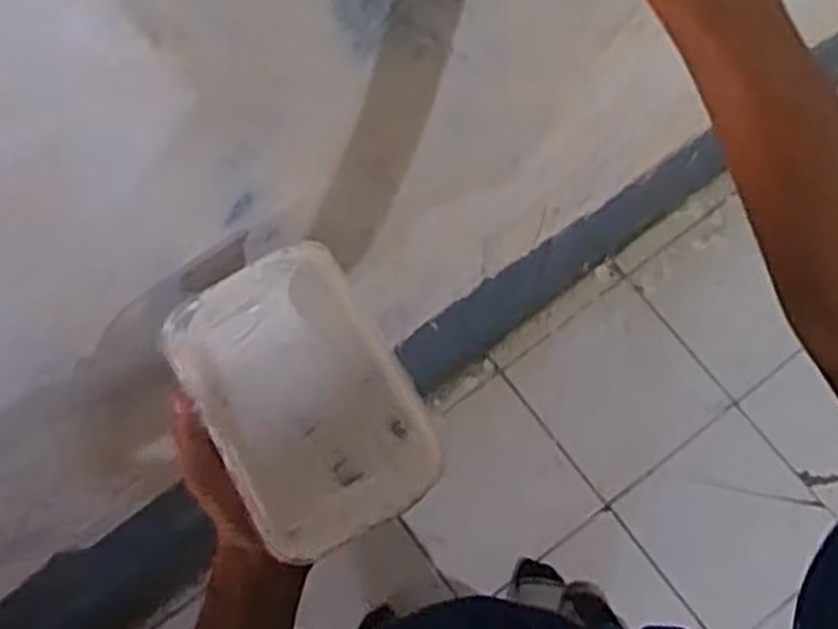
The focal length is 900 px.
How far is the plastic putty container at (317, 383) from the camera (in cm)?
55.5
